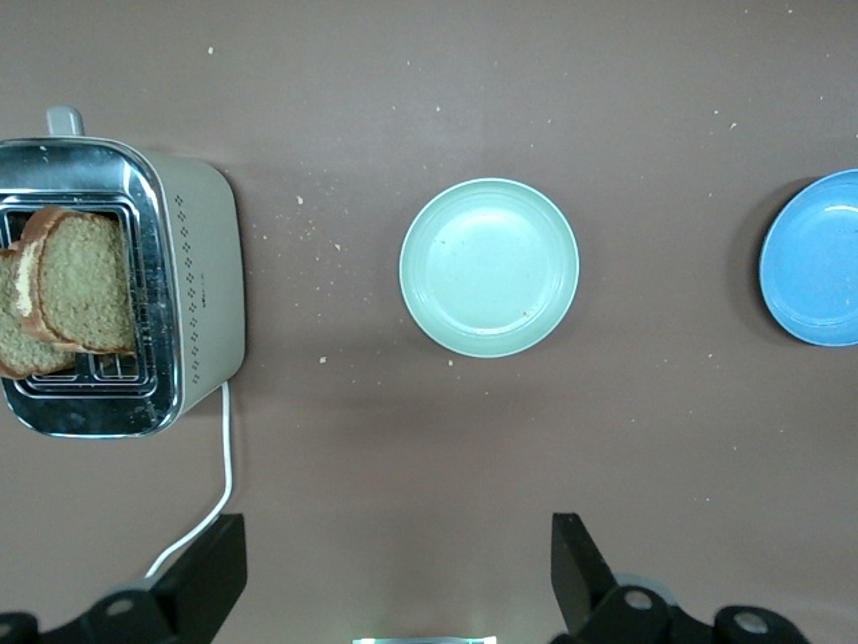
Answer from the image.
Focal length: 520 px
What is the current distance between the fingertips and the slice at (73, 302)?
0.351 m.
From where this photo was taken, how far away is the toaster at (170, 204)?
0.422 m.
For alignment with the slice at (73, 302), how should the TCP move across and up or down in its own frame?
Left 0.260 m and up 0.061 m.
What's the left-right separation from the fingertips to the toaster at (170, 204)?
Left 0.205 m.
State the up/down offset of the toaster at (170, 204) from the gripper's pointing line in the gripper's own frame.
Up 0.140 m.
